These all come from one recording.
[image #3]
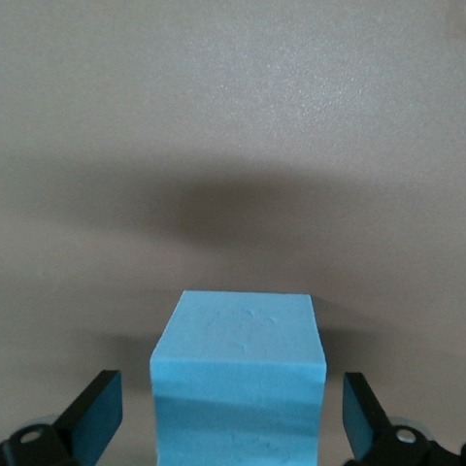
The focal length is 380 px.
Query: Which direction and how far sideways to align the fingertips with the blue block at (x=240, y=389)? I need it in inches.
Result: That's 0.2 in right.
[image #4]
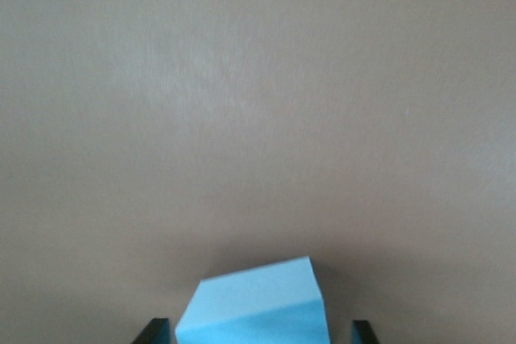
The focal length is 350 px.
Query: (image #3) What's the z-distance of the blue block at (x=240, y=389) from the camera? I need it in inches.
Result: Close to 5.1 in.
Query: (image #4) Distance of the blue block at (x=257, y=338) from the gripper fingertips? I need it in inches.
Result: My estimate: 1.0 in.
